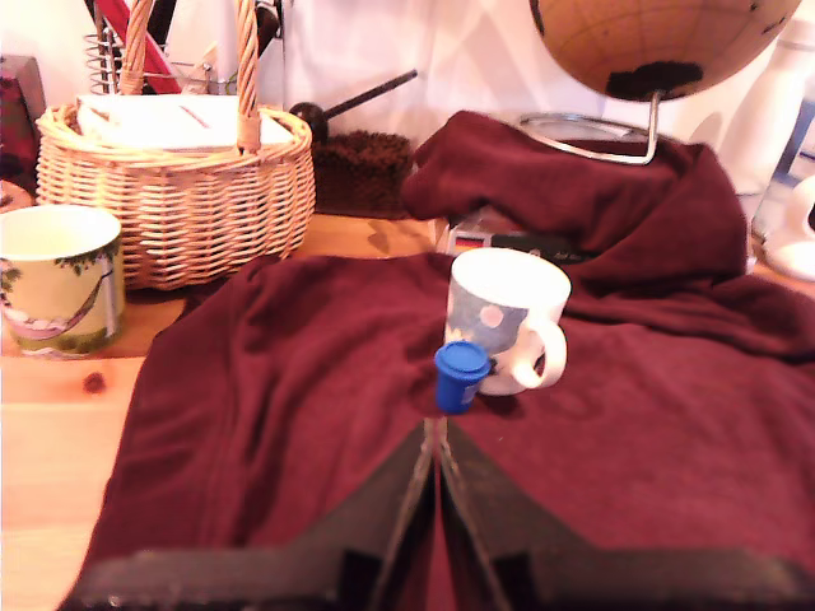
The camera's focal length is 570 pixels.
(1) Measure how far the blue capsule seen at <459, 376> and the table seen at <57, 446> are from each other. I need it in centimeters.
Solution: Somewhere around 23.6 cm.
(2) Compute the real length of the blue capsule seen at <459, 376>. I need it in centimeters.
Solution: I'd put the blue capsule seen at <459, 376> at 4.8 cm.
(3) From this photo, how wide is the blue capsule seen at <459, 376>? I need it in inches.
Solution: About 1.2 in.
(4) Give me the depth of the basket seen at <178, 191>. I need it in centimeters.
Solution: Looks like 41.1 cm.
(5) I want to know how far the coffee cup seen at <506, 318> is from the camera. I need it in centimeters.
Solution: It's roughly 37.5 cm from the lens.
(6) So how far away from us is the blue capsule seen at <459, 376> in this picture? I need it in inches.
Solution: 14.4 in.
